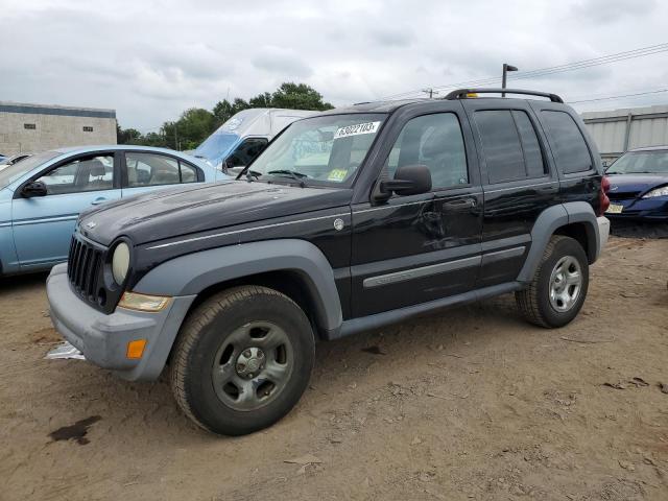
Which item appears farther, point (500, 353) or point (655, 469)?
point (500, 353)

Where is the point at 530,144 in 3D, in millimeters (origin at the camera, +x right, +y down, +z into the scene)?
(1551, -835, 4266)

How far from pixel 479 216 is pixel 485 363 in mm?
1070

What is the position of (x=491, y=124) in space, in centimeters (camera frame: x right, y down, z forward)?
(117, -94, 404)

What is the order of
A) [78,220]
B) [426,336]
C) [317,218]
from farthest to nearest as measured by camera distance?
[426,336], [78,220], [317,218]

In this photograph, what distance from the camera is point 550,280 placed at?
4.38 meters

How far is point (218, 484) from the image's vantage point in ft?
8.48

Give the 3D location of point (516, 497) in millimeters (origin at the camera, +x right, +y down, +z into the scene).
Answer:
(822, 1114, 2441)

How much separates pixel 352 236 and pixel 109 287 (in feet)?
4.47

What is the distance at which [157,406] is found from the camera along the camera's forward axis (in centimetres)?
335

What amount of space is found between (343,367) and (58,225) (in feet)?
11.9

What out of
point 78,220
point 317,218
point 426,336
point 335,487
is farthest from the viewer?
point 426,336

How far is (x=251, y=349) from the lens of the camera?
2902 mm

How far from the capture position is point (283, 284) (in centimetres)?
319

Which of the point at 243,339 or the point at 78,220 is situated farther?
the point at 78,220

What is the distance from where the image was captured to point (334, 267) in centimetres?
317

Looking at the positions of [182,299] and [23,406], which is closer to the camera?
[182,299]

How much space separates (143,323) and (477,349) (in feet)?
8.63

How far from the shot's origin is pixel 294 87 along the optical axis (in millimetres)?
66688

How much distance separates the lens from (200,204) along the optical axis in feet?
10.2

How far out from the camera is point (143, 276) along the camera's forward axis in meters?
2.64

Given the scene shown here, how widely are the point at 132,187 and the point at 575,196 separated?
15.4 ft

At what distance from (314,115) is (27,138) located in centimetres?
4376
